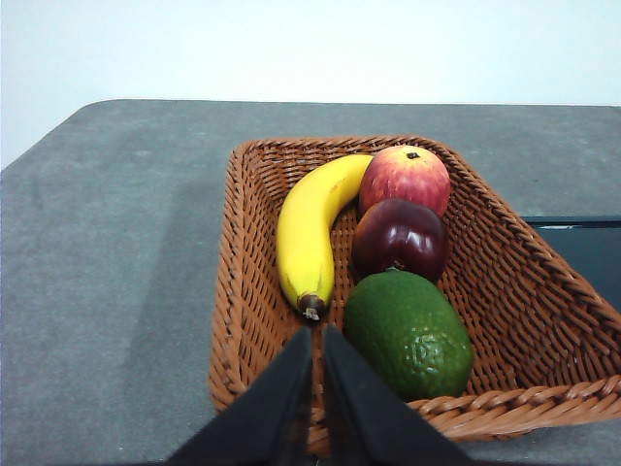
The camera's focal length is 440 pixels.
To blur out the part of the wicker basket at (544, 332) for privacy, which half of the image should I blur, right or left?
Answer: right
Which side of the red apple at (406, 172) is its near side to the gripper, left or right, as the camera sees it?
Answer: left
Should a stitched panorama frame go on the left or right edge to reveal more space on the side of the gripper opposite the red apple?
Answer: left
